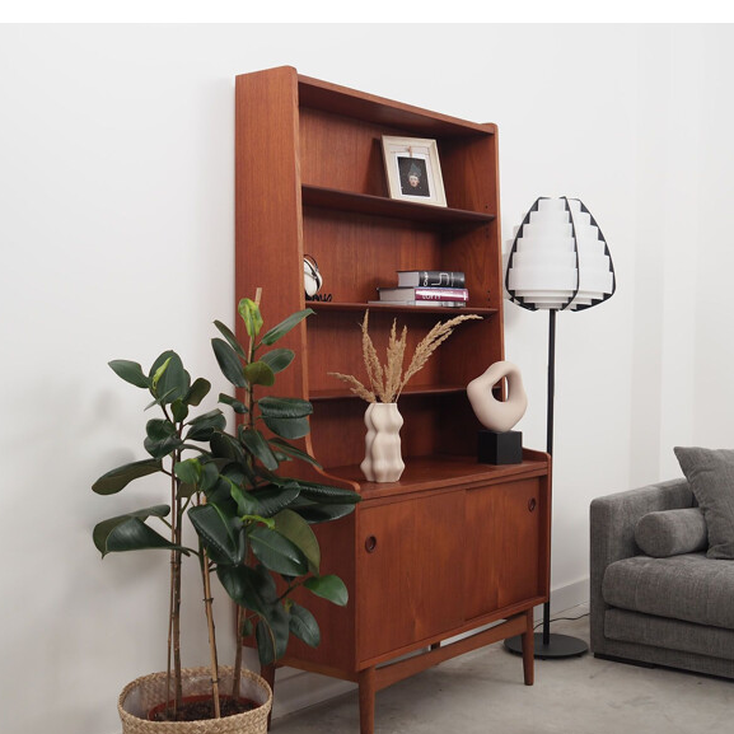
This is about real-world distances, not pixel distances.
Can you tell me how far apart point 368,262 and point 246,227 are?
626 millimetres

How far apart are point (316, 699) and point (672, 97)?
388 cm

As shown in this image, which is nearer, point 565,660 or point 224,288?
point 224,288

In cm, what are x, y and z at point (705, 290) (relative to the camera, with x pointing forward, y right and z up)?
(590, 196, 44)

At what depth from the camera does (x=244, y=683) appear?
290 centimetres

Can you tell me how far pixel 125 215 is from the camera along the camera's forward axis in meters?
3.05

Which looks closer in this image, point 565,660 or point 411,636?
point 411,636

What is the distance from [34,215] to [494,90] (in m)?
2.43

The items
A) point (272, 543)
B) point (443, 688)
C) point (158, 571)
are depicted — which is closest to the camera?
point (272, 543)

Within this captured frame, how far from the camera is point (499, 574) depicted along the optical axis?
368 centimetres

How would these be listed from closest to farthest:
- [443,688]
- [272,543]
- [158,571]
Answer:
1. [272,543]
2. [158,571]
3. [443,688]

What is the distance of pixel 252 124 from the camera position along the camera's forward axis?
3294 millimetres

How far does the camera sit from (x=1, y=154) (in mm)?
2747

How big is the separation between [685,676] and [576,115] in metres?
2.75

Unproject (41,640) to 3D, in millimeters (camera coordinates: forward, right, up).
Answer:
(2822, -899, -755)

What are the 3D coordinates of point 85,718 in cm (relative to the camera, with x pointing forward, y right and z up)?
(293, -81, -101)

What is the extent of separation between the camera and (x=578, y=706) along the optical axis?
359 centimetres

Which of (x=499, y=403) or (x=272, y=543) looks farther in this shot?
(x=499, y=403)

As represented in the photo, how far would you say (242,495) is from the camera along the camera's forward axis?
259 cm

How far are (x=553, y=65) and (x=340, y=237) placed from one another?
1892mm

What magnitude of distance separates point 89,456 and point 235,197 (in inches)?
38.5

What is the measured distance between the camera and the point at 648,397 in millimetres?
5651

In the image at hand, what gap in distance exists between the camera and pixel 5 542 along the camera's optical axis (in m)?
2.75
